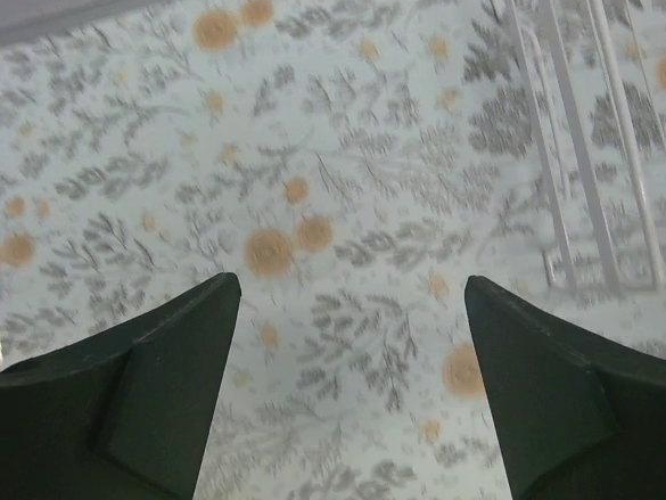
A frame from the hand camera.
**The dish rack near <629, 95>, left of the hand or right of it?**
right

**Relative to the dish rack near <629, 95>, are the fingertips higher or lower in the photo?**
lower

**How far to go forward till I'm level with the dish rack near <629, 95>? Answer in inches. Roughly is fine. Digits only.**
9

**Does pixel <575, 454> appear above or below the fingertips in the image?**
below

